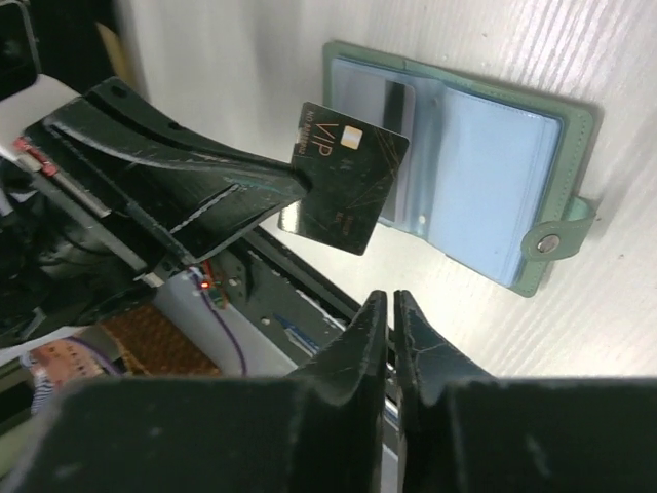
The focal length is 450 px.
Question: Hey, how wide's the dark credit card in inches?
Answer: 2.1 in

Question: The dark credit card is how far from the camera in inches?
Answer: 9.0 in

Question: Estimate the distance that separates the dark credit card at pixel (349, 154) and the card holder at pixel (478, 199). Measure in inches.
Answer: 2.8 in

